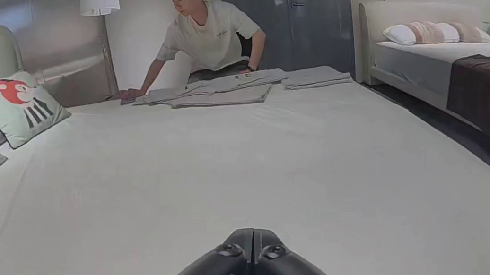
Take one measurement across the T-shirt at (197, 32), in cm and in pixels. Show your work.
True size ≈ 46.5 cm
Edge pixels: (172, 22), (240, 50)
Size in pixels = √((240 - 172)² + (50 - 22)²) = 74 px
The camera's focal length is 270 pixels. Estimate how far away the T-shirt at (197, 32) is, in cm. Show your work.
Depth = focal length · true size / size in pixels = 270 · 46.5 / 74 = 169.7 cm
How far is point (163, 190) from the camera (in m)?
0.497
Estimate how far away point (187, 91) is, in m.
1.244
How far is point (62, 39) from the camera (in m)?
1.882
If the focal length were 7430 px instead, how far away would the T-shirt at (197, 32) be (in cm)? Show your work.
Depth = focal length · true size / size in pixels = 7430 · 46.5 / 74 = 4668.9 cm
